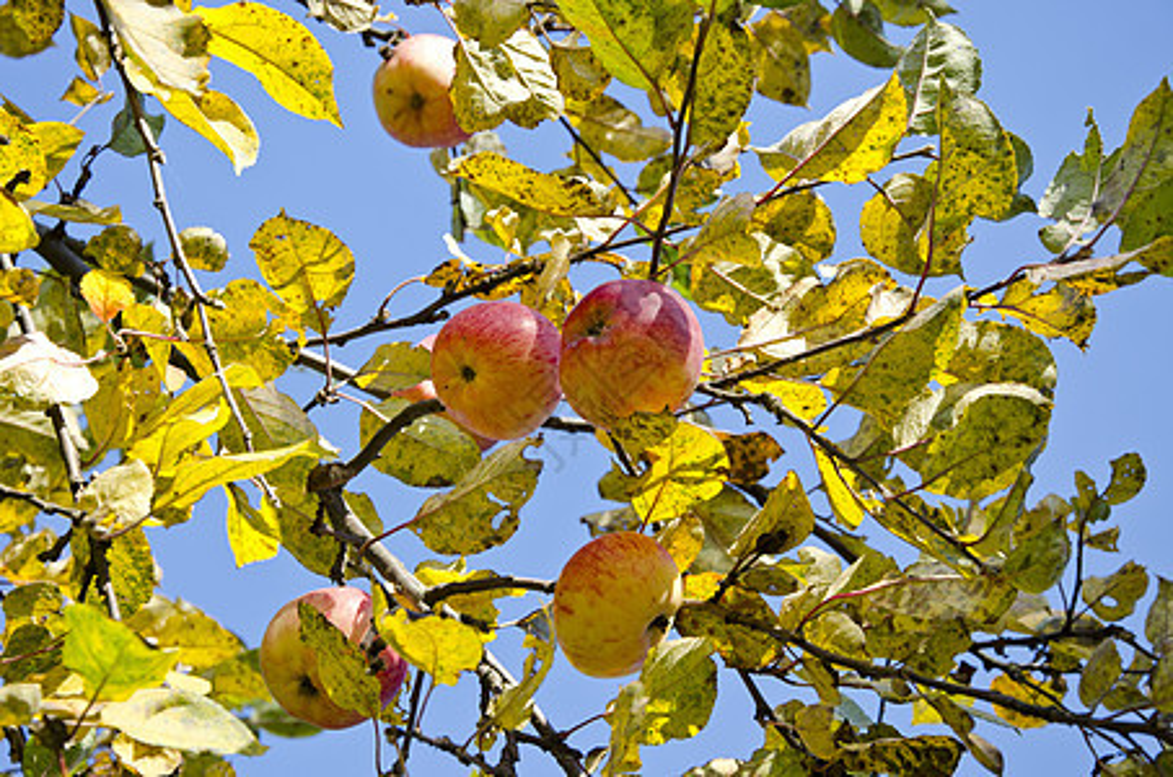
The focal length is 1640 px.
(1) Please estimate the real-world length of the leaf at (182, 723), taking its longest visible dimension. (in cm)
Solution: Maybe 6.9 centimeters.
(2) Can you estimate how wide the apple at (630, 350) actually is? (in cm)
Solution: 7.3 centimeters or so.
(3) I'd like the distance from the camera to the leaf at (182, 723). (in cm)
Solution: Around 68.5 centimeters.
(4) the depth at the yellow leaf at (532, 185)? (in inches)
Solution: I'd say 33.1 inches.
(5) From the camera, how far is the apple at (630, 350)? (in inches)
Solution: It's about 32.1 inches away.
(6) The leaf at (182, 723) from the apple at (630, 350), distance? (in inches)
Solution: 11.0 inches
